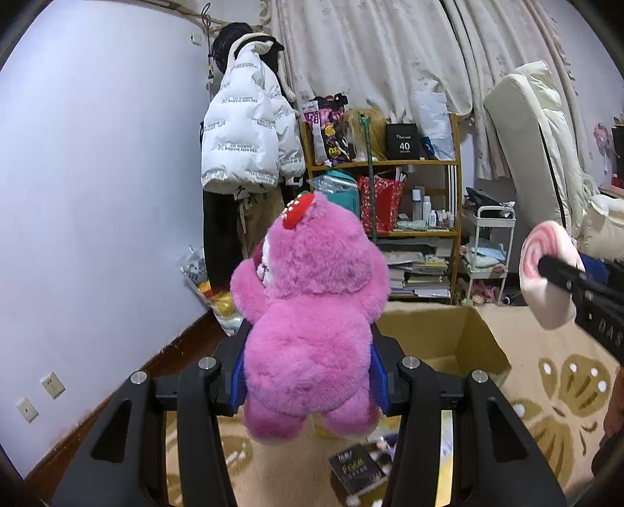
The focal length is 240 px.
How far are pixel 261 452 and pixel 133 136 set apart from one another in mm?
1191

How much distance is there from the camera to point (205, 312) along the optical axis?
1.242 m

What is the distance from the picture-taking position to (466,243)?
3.265 ft

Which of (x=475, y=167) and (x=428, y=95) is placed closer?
(x=428, y=95)

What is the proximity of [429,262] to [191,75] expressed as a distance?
165.9 centimetres

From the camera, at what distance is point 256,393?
0.076 meters

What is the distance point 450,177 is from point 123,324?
1715 millimetres

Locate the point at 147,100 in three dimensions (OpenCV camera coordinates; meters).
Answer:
(-0.769, -0.736, 0.773)

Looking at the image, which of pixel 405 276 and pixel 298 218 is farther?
pixel 405 276

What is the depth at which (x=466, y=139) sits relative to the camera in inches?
39.40

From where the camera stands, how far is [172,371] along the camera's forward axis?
967mm

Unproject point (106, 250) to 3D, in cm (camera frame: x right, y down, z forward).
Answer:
(-81.6, -1.7, 71.6)

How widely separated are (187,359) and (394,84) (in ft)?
5.744

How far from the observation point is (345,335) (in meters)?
0.081

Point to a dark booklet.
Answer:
(357,468)

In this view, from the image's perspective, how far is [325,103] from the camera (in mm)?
887

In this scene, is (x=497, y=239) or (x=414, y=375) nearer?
(x=414, y=375)

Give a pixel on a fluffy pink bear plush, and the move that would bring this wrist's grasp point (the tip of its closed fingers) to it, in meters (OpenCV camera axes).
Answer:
(312, 319), offset (0.002, -0.011, -0.047)

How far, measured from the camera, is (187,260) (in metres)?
1.050

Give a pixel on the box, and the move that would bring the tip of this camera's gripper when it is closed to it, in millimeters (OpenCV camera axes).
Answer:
(448, 335), offset (233, 100, 205)
